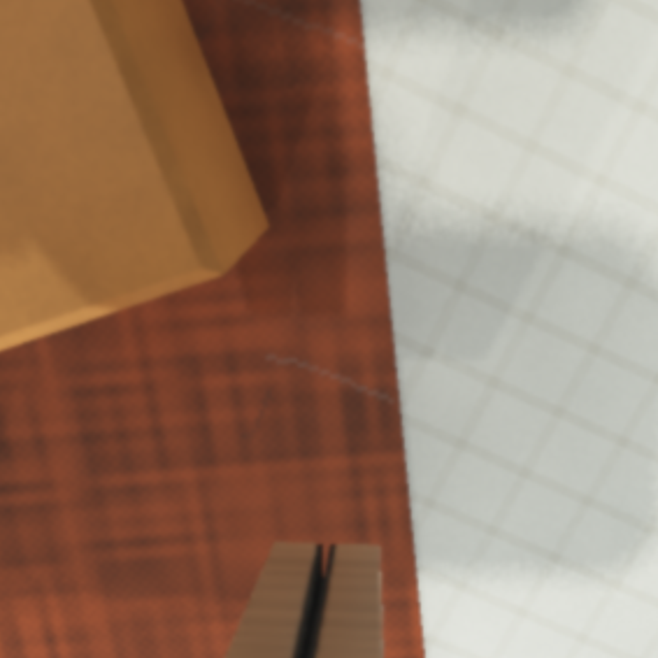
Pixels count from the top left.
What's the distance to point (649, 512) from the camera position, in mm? 128 mm.
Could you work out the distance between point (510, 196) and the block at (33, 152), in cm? Best guess: 5.9 cm.
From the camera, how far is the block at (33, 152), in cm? Close to 8.9 cm.
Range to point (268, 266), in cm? About 12.3 cm from the camera.
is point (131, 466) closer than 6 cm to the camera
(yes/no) No
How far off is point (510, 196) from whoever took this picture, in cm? I'd estimate 11.8 cm.
